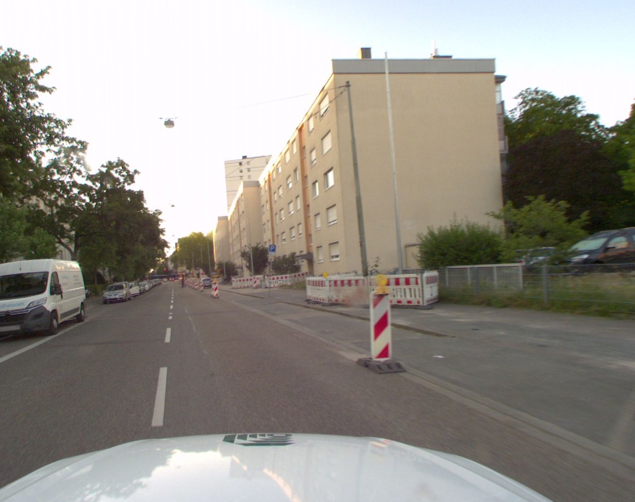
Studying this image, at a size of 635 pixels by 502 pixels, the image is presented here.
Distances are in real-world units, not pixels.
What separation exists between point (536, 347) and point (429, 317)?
455 cm

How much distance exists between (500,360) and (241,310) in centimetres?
1272

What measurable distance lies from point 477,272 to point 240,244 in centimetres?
6390

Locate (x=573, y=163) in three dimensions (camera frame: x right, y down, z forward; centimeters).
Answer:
(1614, -546, 3055)

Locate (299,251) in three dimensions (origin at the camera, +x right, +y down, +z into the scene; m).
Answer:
(-2.13, 0.14, 43.81)

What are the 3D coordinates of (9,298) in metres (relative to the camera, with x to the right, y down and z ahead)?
(-8.99, 1.35, 10.98)

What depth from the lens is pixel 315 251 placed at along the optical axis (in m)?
38.1

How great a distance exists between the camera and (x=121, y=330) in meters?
12.2

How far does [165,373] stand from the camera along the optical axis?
6.55 meters

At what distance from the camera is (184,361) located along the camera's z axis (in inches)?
296

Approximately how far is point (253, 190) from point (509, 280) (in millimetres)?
54850

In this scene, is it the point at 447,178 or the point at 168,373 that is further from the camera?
the point at 447,178

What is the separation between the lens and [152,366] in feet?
23.1

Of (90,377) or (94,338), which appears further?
(94,338)

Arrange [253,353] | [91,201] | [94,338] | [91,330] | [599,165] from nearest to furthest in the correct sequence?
[253,353]
[94,338]
[91,330]
[599,165]
[91,201]

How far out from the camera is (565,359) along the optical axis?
659cm

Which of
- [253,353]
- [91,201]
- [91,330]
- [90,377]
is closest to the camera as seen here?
[90,377]

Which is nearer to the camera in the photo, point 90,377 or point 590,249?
point 90,377

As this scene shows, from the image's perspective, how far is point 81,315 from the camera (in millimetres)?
15254

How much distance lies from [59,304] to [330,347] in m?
8.93

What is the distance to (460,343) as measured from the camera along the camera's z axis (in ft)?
26.9

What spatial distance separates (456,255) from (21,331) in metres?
15.3

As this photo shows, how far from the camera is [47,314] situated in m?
11.2
